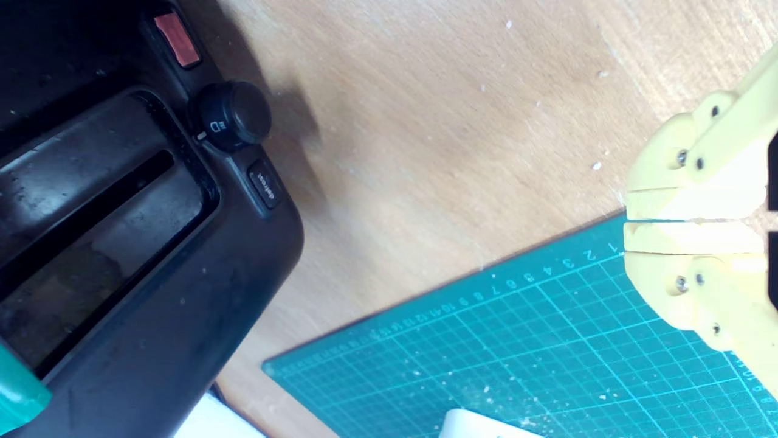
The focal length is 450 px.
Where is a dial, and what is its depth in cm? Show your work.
Position in the image: (231, 115)
Edge pixels: (200, 124), (267, 106)
Span in the image = √((267 − 200)² + (124 − 106)²) = 69 px
Physical span ≈ 3.7 cm
Depth = focal length × physical span ÷ span in the image = 450 × 3.7 ÷ 69 = 24.1 cm
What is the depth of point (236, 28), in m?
0.28
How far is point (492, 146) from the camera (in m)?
0.26
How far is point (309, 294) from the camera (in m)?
0.41
